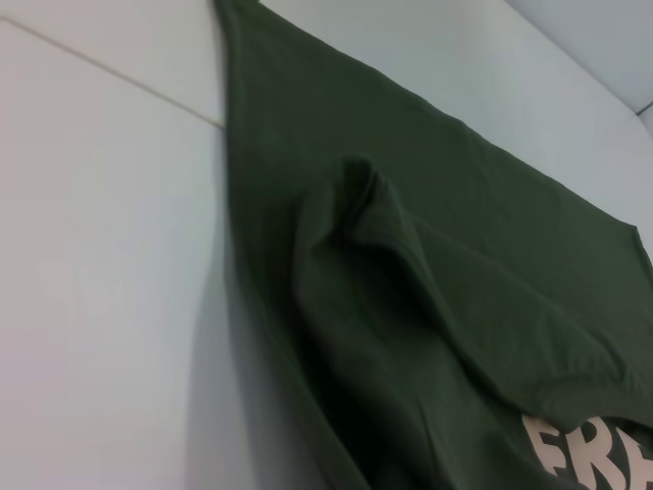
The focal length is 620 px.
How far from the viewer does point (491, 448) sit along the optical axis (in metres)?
0.308

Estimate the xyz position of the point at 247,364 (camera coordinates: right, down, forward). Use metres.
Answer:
(-0.029, 0.047, 0.251)

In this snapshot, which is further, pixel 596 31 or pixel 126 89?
pixel 596 31

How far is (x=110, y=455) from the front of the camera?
0.648 feet

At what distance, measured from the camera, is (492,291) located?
0.399 metres

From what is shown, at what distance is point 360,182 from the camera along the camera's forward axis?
0.322 metres

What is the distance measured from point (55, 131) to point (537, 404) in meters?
0.288

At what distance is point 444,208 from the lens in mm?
427

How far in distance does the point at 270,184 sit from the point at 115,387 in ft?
0.472

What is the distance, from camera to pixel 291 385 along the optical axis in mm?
257

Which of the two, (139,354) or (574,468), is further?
(574,468)

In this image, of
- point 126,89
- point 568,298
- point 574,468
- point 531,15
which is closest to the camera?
point 126,89

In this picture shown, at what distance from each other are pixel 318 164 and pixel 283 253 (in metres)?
0.082

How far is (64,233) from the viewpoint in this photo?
0.758 feet

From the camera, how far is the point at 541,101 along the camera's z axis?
0.736m

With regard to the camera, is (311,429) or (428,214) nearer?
(311,429)

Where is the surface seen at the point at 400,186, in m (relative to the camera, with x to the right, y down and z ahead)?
(0.053, -0.041, 0.407)

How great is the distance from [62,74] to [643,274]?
55.1cm

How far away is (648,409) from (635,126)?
0.714m

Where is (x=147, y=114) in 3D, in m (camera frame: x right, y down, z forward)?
(-0.081, -0.063, 0.294)

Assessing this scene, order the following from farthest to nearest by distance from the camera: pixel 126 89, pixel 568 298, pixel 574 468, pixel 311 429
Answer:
pixel 568 298, pixel 574 468, pixel 126 89, pixel 311 429

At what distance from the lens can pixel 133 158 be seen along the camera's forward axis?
0.273m

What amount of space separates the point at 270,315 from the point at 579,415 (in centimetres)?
22.1
